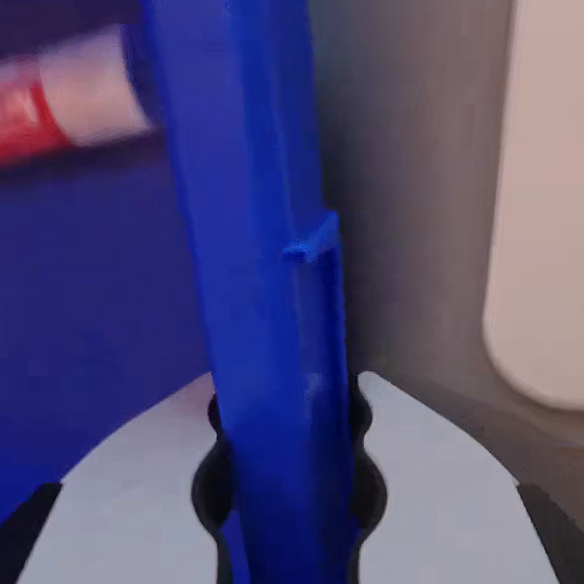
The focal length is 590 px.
Question: Please report the distance between the lens and point (388,244). Answer in centimeters.
Answer: Somewhere near 13.4 centimeters.

Question: Now find how far point (293,88) is from point (524,122). Answer in centimeters.
Answer: My estimate is 5.1 centimeters.

Question: Give me the direct distance from point (469,335) to point (388,244). Answer in centimeters.
Answer: Around 2.7 centimeters.

Question: Checking: how far is point (104,279) from point (528,117), in centimeters?
Answer: It comes to 10.0 centimeters.

Question: Work out how far point (151,306) is from the camera's viewpoint. Answer in centimeters.
Answer: Around 15.1 centimeters.

Question: Going by depth from the camera, is point (293,88) the nearer one relative to point (528,117)?
Answer: yep

Question: Depth estimate for point (104,279), please. Answer in centimeters.
Answer: About 15.2 centimeters from the camera.

